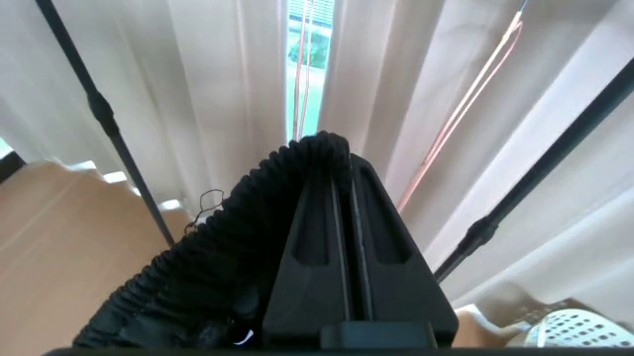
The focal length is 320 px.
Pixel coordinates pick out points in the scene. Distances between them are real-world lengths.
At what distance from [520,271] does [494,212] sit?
23.20 inches

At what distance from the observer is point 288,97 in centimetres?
72.7

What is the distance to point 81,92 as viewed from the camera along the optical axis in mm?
1015

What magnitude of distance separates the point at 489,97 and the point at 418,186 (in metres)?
0.32

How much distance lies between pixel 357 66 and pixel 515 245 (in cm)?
62.9

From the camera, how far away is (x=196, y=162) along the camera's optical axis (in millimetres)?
1075

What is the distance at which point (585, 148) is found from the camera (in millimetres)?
608

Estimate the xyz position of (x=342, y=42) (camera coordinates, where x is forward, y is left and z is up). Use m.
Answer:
(0.562, -0.047, 0.239)

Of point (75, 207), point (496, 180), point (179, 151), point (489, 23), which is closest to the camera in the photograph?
point (489, 23)

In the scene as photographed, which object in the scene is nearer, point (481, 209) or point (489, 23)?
point (489, 23)

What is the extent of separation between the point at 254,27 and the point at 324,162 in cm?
61.1

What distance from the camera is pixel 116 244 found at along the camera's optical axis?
1.33 meters

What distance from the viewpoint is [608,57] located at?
453 millimetres

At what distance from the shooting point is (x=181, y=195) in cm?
134.8

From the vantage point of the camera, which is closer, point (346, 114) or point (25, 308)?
point (346, 114)

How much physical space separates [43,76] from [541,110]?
136.6 centimetres

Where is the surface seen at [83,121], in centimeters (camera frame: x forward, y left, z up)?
(116.8, 84.2, 21.3)

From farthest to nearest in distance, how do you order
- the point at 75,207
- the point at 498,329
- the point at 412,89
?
the point at 75,207, the point at 498,329, the point at 412,89

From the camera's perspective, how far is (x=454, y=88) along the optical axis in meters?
0.59

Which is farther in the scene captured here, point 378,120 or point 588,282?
point 588,282

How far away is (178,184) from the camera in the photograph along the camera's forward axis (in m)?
1.26

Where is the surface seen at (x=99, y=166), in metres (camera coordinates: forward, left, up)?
(1.439, 0.965, 0.058)

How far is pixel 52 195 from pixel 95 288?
541 mm
